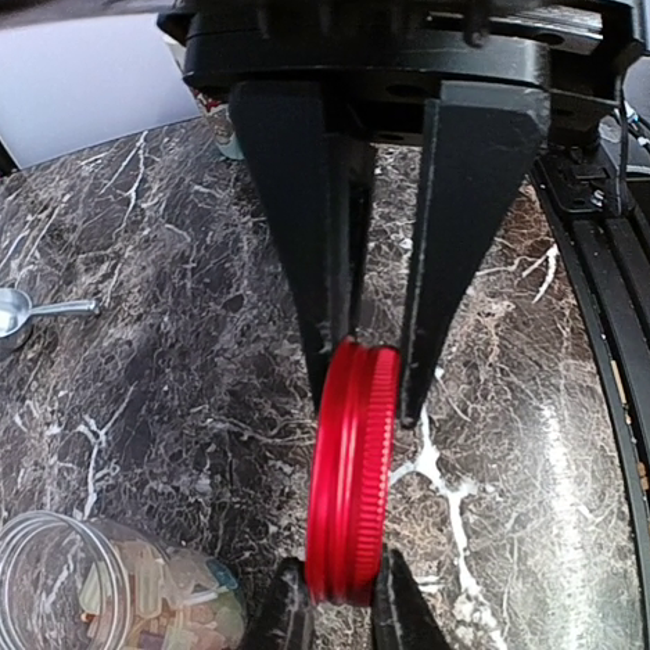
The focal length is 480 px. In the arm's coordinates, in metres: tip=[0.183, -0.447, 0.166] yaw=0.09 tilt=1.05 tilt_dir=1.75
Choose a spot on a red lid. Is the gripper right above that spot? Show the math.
Red lid: at (358, 413)
Going straight down, the gripper lands at: (388, 598)
Gap right in the image ≈ 0.007 m, after correcting for the viewing angle (in raw pixels, the point is left of the landing spot)
Gap up in the image ≈ 0.026 m
Image right, in the arm's axes = (cos(yaw), sin(yaw)) = (cos(0.09), sin(0.09)) = (0.996, 0.090)
Image up, in the arm's axes = (-sin(yaw), cos(yaw)) = (-0.090, 0.996)
Move = gap right × image right + gap up × image up = 0.007 × (0.996, 0.090) + 0.026 × (-0.090, 0.996) = (0.005, 0.027) m
Goal = tip + move = (0.183, -0.447) + (0.005, 0.027) = (0.188, -0.420) m
Distance to move = √(0.005² + 0.027²) = 0.027 m
Lined up (within 0.02 m)? 0.027 ≥ 0.02, so no
